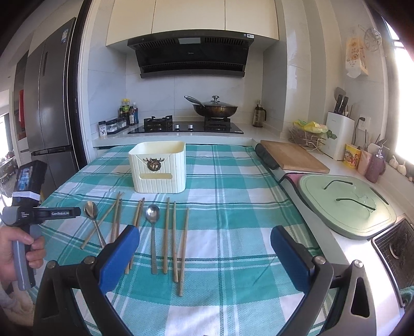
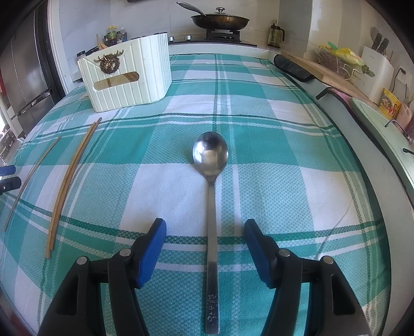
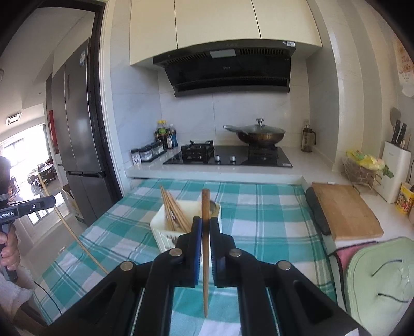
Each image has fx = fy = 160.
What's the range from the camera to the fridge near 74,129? roughly 889 mm
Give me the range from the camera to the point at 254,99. roughly 1061 mm
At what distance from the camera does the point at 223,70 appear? roughly 884 mm
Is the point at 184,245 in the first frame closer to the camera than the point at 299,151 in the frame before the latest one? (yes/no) no
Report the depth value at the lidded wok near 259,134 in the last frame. roughly 800 mm
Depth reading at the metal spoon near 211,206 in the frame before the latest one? roughly 134 mm
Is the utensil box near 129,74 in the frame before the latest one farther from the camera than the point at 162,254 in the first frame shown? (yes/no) no
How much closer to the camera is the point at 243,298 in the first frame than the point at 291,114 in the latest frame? 827 mm
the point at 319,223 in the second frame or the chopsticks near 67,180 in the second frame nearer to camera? the point at 319,223 in the second frame
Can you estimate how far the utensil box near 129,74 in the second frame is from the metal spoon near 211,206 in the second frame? roughly 239 mm
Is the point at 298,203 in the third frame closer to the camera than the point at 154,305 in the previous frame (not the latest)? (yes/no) no
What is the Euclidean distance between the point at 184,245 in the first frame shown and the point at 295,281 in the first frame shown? roughly 255 mm
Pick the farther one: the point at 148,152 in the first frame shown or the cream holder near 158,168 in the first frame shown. the point at 148,152 in the first frame shown
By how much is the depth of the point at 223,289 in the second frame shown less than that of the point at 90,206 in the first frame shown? 251 mm
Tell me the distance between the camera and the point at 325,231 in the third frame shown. roughly 337 mm
